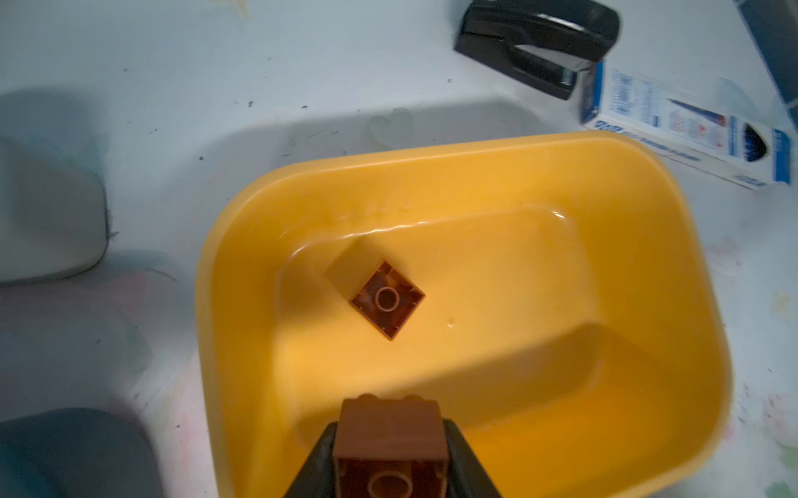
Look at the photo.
Prompt: Is the black stapler farther from the gripper's fingertips than 100 mm, taking the shortest straight path?
Response: Yes.

Prompt: in the image, relative to the brown lego at pixel column 389, row 448, is the black stapler left or right?
Response: Right.

Prompt: In the photo, compared with the brown lego at pixel column 389, row 448, is the black stapler down or up?
Response: Up.

Prompt: Which way, closer to the camera or farther from it, must the brown lego at pixel column 389, row 448 be carried to arrive at the black stapler?
Response: Farther.

